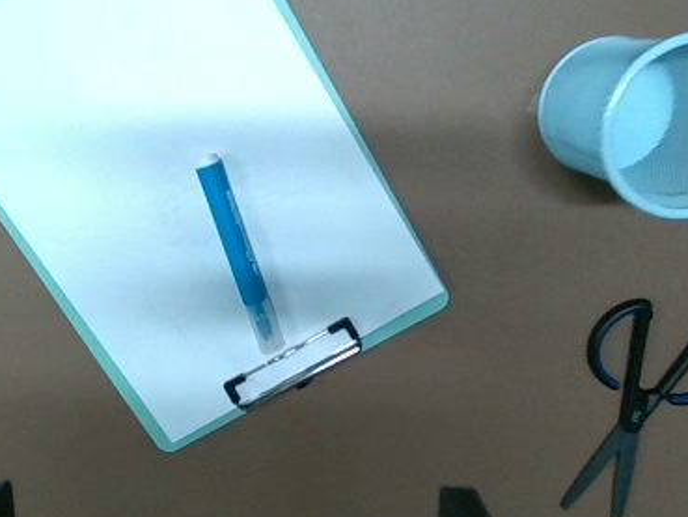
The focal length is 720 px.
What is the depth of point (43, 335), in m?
0.477
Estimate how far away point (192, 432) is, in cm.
49.1
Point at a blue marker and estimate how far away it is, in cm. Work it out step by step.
Pixel: (237, 252)
Edge pixels: (208, 162), (273, 351)
Size in pixels = sqrt((273 - 208)^2 + (351 - 162)^2) = 200 px
Physical size: about 13.2 cm
Distance from the camera = focal length * physical size / size in pixels = 720 * 13.2 / 200 = 47.5 cm
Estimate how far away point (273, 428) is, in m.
0.492
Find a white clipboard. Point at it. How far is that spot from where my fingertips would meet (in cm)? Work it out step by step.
Where the fingertips would meet: pixel (233, 505), depth: about 16.4 cm
White clipboard: pixel (107, 111), depth: about 43.7 cm
Ahead = object depth - fingertip depth = 43.7 - 16.4 = 27.3 cm
Right of the fingertips: about -9.4 cm
Down from the fingertips: about -13.9 cm
Distance = sqrt(ahead^2 + right^2 + down^2) = sqrt(27.3^2 + (-9.4)^2 + (-13.9)^2) = 32.0 cm
